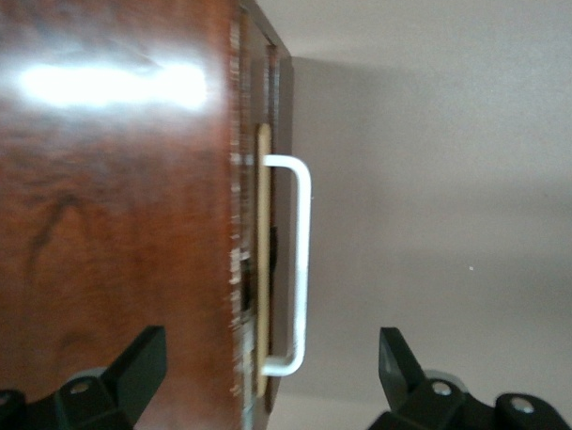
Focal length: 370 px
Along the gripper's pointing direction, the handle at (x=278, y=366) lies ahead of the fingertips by 10.8 cm.
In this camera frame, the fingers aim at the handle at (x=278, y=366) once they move down.
